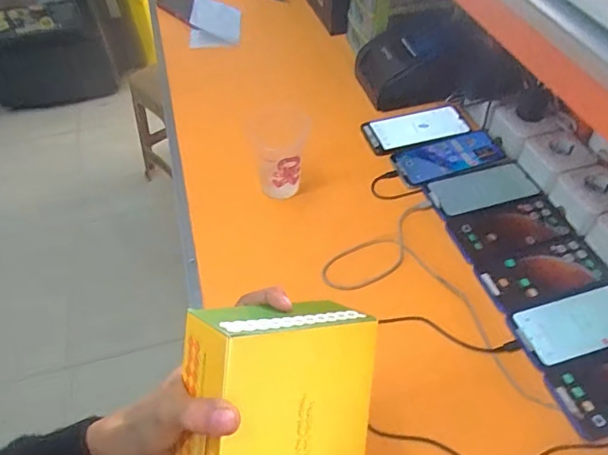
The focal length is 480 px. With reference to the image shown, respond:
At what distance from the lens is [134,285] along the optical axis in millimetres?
2071

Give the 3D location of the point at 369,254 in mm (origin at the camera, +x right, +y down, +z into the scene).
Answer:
(87, 35, 636)

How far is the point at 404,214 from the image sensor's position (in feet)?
2.256

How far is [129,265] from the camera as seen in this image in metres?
2.046

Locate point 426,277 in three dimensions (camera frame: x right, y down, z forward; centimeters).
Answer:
(15.7, 6.4, 62.0)

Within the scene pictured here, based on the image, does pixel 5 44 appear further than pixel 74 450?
Yes

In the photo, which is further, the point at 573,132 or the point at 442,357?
the point at 573,132

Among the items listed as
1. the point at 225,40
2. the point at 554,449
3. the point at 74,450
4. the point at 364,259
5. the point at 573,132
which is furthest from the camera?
the point at 225,40

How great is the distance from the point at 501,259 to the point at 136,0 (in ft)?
6.813

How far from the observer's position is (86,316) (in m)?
2.068

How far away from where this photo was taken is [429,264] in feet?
2.070

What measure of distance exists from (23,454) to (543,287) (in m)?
0.560

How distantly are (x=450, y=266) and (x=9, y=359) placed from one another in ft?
6.572

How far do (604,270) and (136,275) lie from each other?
182.7 cm

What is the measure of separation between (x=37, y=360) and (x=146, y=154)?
97.4cm

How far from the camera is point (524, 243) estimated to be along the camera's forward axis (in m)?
0.644

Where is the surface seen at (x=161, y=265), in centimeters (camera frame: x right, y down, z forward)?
(-60.4, 16.4, 204.9)

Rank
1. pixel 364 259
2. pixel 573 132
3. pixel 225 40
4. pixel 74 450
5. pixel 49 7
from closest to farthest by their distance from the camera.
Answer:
1. pixel 74 450
2. pixel 364 259
3. pixel 573 132
4. pixel 225 40
5. pixel 49 7

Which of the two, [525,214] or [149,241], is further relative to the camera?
[149,241]

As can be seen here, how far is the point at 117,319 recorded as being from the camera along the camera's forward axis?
209.0 centimetres

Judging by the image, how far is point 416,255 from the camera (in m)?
0.642

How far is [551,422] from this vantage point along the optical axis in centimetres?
50.0

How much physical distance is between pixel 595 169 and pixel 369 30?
453 millimetres
